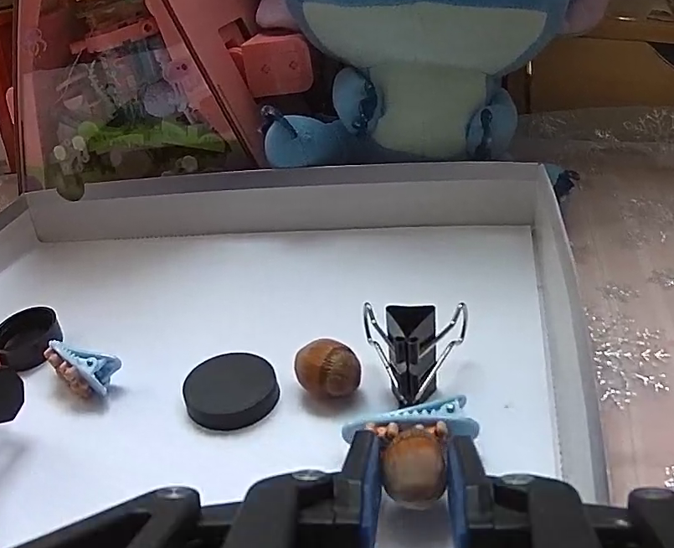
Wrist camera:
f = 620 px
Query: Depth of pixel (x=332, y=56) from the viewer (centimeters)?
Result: around 33.3 cm
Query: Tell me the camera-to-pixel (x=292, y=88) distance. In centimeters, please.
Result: around 34.2 cm
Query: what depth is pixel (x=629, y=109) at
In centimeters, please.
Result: around 35.3 cm
